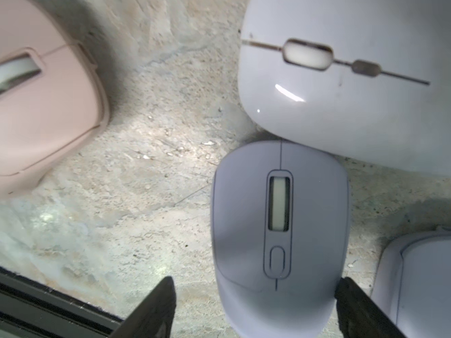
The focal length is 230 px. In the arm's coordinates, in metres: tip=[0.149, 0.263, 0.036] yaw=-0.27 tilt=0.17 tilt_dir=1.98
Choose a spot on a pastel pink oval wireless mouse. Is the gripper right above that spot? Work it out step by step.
Pastel pink oval wireless mouse: at (14, 101)
Spot straight below the gripper: (251, 292)
Error right in the image ≈ -0.088 m
Error up in the image ≈ 0.071 m
Image right, in the arm's axes = (cos(yaw), sin(yaw)) = (cos(-0.27), sin(-0.27)) = (0.964, -0.267)
Image up, in the arm's axes = (-sin(yaw), cos(yaw)) = (0.267, 0.964)
Move = error right * image right + error up * image up = -0.088 * (0.964, -0.267) + 0.071 * (0.267, 0.964) = (-0.066, 0.092) m
Target = tip + move = (0.149, 0.263) + (-0.066, 0.092) = (0.083, 0.355) m
Distance to move = sqrt((-0.066)^2 + 0.092^2) = 0.113 m
Lined up (within 0.02 m)? 0.113 >= 0.02, so no
